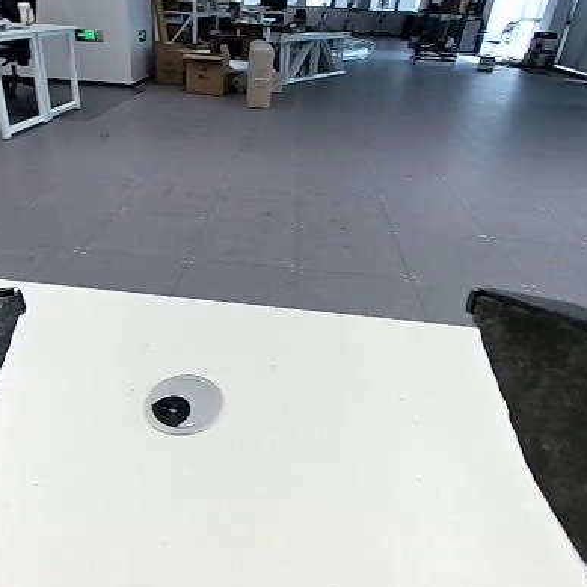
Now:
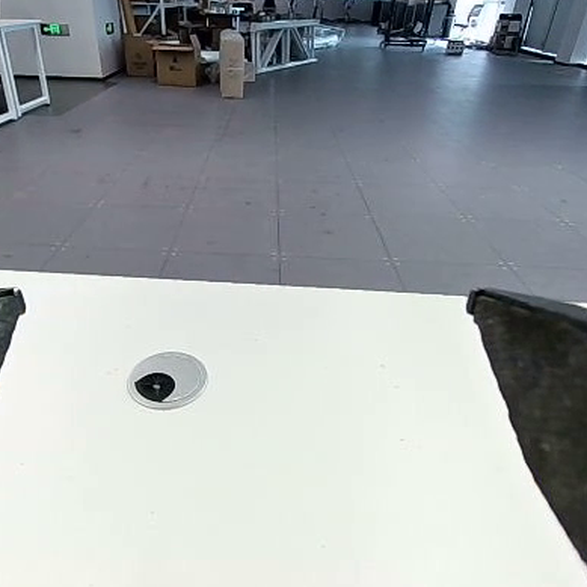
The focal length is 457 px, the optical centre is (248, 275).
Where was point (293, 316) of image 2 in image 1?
[309, 343]
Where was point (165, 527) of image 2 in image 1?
[172, 556]
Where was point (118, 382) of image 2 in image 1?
[134, 404]
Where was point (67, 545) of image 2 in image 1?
[76, 568]
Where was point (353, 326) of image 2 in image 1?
[369, 358]
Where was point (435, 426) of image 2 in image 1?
[448, 468]
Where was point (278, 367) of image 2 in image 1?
[292, 396]
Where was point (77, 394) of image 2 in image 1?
[94, 413]
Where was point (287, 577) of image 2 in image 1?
out of view
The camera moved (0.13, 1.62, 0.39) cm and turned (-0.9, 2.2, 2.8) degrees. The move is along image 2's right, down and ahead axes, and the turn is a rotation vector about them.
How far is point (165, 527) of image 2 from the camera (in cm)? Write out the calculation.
In image 1: (172, 556)
Lens distortion: small
Without the rotation = (172, 556) rotated by (0.9, -2.2, -2.8) degrees = (168, 552)
Shift in y = 552 - 527 = 25 px
Pixels from centre = 552 - 275 = 277 px
Depth = (focal length * move down - pixels from centre * move ahead) / shift = (457 * 1.62 - 277 * 0.39) / 25 = (740.34 - 108.03) / 25 = 632.31 / 25 = 25.3 cm
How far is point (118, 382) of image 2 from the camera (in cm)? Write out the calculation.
In image 1: (134, 404)
Lens distortion: small
Without the rotation = (134, 404) rotated by (0.9, -2.2, -2.8) degrees = (122, 403)
Shift in y = 403 - 382 = 21 px
Pixels from centre = 403 - 275 = 128 px
Depth = (focal length * move down - pixels from centre * move ahead) / shift = (457 * 1.62 - 128 * 0.39) / 21 = (740.34 - 49.92) / 21 = 690.42 / 21 = 32.9 cm
